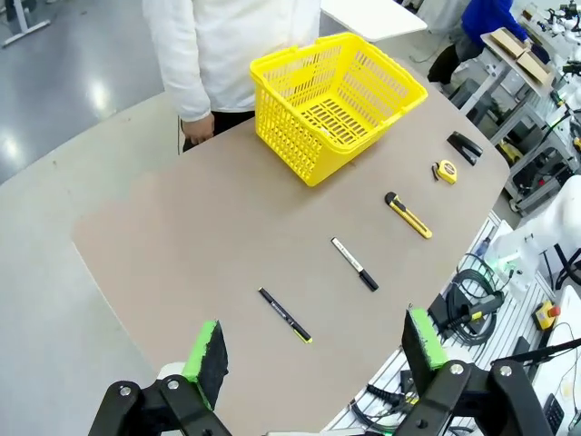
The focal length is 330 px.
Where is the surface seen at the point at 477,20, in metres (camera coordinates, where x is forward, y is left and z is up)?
(1.700, -1.269, 1.497)

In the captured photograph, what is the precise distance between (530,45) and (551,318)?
6.444ft

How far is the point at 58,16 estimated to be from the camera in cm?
194.2

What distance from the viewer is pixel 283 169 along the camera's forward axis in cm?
71.5

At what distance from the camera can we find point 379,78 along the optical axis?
741 millimetres

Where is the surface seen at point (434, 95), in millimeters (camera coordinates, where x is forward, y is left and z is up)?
(1011, -485, 485)

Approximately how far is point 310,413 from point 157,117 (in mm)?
1805

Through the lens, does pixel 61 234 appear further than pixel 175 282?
Yes

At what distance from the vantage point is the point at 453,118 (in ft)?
3.245

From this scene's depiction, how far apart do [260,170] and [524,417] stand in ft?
2.188

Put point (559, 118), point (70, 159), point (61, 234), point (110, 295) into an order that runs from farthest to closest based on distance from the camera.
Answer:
point (559, 118) → point (70, 159) → point (61, 234) → point (110, 295)

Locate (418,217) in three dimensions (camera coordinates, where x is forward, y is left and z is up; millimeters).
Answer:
(764, -301, 41)

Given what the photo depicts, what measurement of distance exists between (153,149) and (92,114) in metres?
0.530

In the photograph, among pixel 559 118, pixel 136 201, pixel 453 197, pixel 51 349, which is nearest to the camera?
pixel 136 201

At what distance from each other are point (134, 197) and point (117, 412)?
58.1 centimetres

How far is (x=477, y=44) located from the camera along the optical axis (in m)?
1.808

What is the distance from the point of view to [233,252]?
0.609 metres

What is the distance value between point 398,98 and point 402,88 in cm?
2.9

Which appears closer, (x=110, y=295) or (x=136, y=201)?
(x=110, y=295)

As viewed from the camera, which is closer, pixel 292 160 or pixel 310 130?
pixel 310 130

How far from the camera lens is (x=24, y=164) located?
1.403 m

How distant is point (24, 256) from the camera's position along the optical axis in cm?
123.1

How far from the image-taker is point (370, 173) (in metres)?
0.777
